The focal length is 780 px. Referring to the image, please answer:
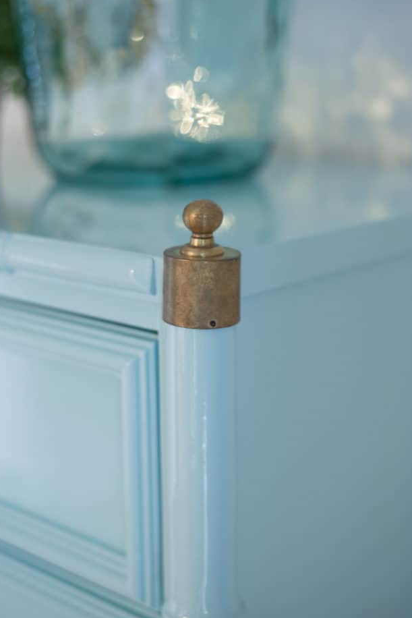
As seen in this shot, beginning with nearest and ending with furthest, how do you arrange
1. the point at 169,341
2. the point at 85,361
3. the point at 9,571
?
the point at 169,341 → the point at 85,361 → the point at 9,571

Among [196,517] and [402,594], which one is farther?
[402,594]

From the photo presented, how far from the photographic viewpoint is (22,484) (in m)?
0.47

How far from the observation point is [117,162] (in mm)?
603

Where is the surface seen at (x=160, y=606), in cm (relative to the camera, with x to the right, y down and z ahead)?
(-2, 15, 41)

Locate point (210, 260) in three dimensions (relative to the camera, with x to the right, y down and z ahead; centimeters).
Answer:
(0, -2, 32)

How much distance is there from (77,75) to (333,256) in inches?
11.6

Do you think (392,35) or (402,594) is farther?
(392,35)

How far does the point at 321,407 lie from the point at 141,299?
138 millimetres

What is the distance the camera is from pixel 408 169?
0.70 m

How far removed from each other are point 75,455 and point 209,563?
10 cm

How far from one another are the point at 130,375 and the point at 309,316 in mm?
105

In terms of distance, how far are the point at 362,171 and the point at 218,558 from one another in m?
0.44

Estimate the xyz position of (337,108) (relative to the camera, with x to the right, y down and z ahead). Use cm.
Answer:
(13, -19, 75)

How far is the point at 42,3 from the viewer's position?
60 centimetres

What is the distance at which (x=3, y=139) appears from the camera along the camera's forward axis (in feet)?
3.75

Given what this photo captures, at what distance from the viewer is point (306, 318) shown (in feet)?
1.39

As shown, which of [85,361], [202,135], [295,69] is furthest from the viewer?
[295,69]

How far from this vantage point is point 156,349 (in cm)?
38

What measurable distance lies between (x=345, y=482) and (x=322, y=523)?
0.03m

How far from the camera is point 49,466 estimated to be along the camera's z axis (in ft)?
1.47

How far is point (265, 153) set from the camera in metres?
0.65

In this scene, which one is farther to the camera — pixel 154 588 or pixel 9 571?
pixel 9 571
